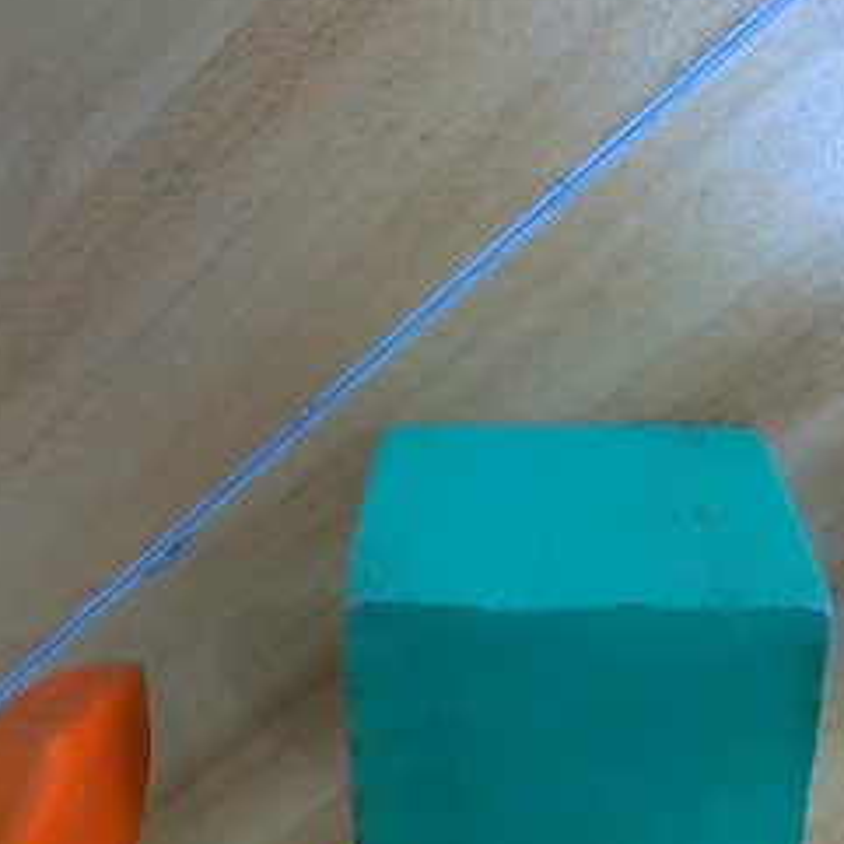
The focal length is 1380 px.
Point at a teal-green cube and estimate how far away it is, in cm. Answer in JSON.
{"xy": [586, 688], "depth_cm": 11.9}
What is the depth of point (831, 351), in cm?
14.3
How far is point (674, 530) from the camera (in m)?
0.125
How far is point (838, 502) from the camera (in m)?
0.151
